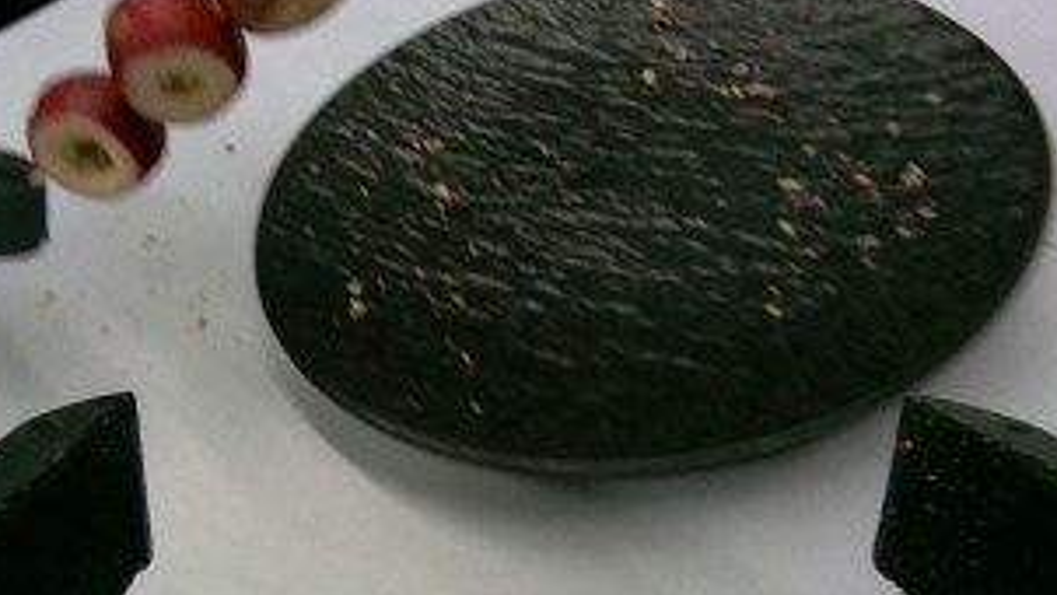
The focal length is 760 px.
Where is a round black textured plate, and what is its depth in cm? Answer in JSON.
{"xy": [656, 215], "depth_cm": 21.1}
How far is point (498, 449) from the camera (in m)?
0.16
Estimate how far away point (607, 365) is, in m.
0.18
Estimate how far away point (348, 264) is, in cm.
22.2
